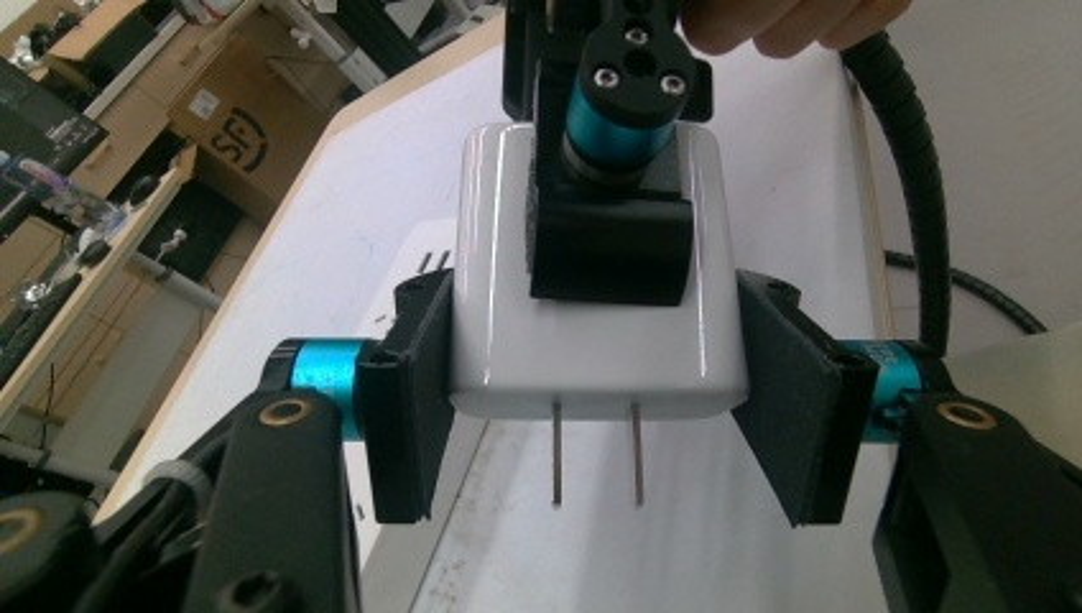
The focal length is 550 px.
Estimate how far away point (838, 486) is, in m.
0.079
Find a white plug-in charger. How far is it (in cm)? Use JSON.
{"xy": [595, 358], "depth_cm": 9.3}
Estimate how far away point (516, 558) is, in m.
0.194
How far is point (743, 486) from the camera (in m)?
0.164
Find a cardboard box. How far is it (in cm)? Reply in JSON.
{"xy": [238, 111], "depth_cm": 244.9}
